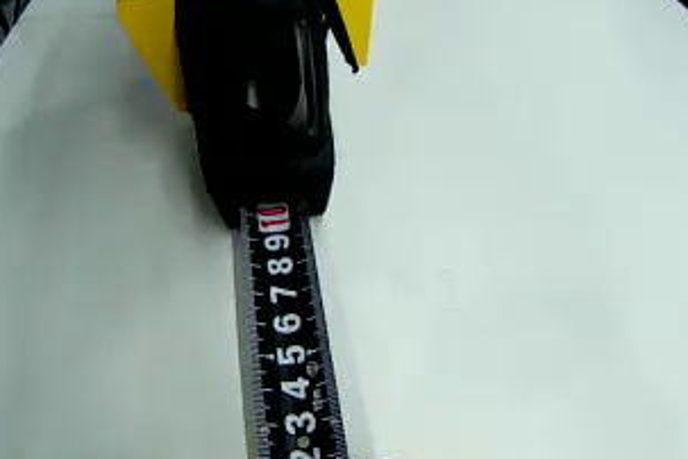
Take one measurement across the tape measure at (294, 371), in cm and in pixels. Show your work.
Physical size ~ 2.5 cm
Edge pixels: (246, 380), (333, 365)
Size in pixels = sqrt((333 - 246)**2 + (380 - 365)**2) = 88 px
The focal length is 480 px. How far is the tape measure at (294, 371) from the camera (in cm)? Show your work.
Distance from the camera = focal length * physical size / size in pixels = 480 * 2.5 / 88 = 13.6 cm
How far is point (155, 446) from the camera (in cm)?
13.1
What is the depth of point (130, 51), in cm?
25.2
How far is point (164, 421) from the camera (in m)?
0.135
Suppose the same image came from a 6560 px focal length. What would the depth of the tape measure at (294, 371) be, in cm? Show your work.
Distance from the camera = focal length * physical size / size in pixels = 6560 * 2.5 / 88 = 186.4 cm
